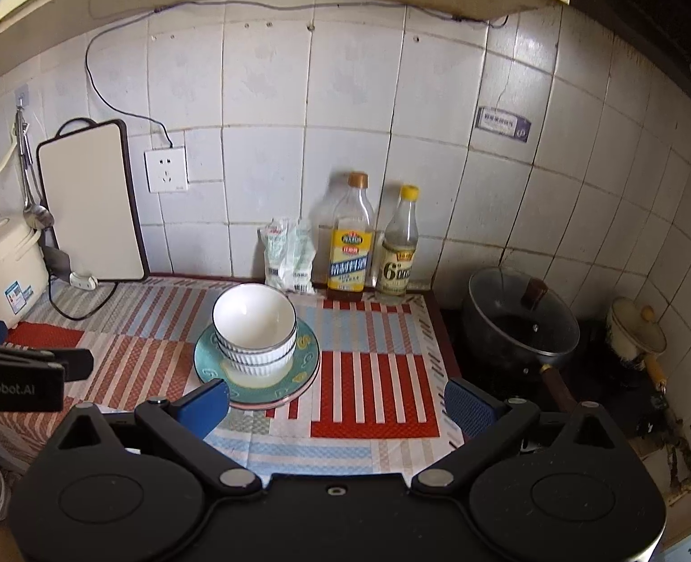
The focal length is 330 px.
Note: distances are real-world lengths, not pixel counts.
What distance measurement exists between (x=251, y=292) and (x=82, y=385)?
367 millimetres

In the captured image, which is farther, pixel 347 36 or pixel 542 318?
pixel 542 318

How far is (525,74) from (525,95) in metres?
0.043

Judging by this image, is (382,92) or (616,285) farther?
(616,285)

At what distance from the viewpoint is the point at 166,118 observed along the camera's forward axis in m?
0.511

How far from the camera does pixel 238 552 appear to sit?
0.117 feet

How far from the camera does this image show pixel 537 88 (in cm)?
48.9

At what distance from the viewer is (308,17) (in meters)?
0.428

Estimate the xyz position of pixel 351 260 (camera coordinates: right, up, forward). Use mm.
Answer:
(12, 38, 635)

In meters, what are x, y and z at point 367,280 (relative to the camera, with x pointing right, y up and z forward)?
(0.049, 0.001, 0.737)

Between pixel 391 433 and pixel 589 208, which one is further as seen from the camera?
pixel 589 208

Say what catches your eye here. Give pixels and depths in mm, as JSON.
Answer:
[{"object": "teal plate", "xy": [305, 360], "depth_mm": 517}]

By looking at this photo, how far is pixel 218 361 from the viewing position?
0.501 metres

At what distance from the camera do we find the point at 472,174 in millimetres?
604

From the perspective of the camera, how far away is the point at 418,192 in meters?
0.584

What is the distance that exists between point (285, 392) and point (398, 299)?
12.93 inches

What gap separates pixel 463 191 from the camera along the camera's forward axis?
0.627 m

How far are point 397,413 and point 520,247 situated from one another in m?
0.480
